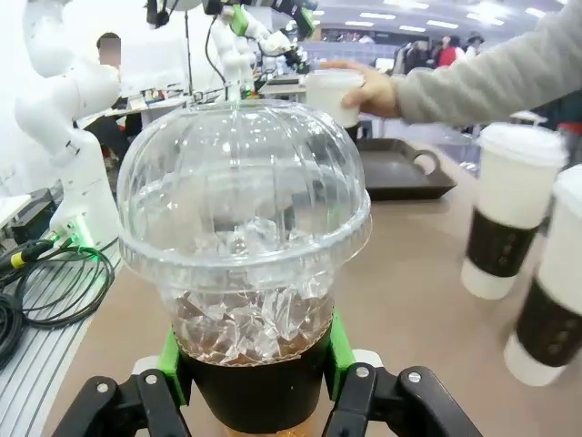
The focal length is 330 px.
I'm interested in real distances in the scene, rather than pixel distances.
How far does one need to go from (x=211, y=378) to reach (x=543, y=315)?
0.727 feet

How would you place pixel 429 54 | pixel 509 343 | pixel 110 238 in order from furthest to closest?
pixel 429 54, pixel 110 238, pixel 509 343

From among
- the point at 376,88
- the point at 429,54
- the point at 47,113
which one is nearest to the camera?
the point at 376,88

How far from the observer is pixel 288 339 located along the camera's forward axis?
97 millimetres

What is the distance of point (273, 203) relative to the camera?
0.083 metres

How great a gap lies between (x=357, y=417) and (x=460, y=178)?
616mm

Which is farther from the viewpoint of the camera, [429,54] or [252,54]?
[429,54]

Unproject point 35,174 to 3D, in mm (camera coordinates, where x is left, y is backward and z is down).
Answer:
(2412, -2409, -493)

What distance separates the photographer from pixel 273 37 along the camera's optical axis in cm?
212.2

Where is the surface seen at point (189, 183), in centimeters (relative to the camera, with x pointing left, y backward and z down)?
(2.6, -8.1, -1.1)

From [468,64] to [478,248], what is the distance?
0.856 feet

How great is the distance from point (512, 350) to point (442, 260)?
15.6cm

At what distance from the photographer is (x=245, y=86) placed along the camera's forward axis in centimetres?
244.9

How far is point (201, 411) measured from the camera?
21.1 cm

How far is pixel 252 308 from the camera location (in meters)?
0.089

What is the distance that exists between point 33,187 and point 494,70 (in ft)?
11.098

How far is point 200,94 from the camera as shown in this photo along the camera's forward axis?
2.433 metres

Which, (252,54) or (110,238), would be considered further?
(252,54)

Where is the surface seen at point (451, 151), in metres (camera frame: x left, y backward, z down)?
(-1.877, -3.487, -0.880)

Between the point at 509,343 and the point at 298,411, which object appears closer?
the point at 298,411

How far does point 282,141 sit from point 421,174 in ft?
1.886

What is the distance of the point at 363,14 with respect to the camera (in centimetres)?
477.4

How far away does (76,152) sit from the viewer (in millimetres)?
552
